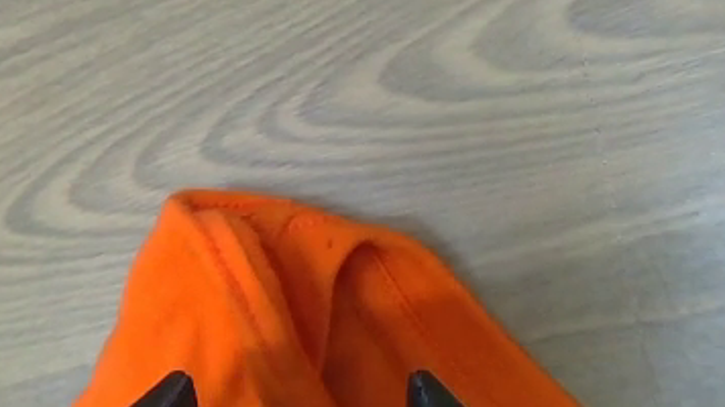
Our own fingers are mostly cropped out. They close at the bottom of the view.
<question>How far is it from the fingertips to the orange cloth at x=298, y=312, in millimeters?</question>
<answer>About 30 mm.</answer>
